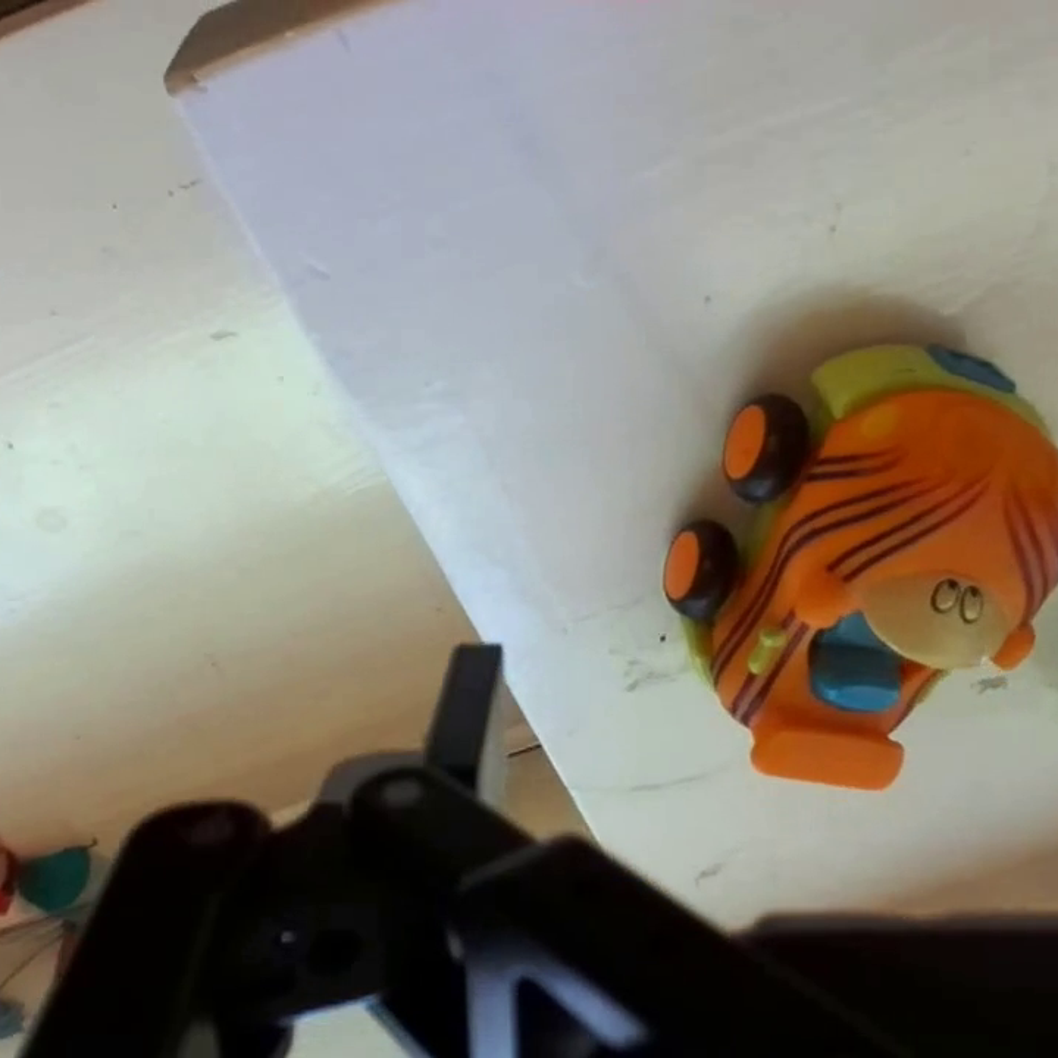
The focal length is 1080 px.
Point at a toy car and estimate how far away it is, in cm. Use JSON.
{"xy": [913, 497], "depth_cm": 25.8}
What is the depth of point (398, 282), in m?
0.259
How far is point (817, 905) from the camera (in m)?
0.473
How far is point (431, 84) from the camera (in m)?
0.232
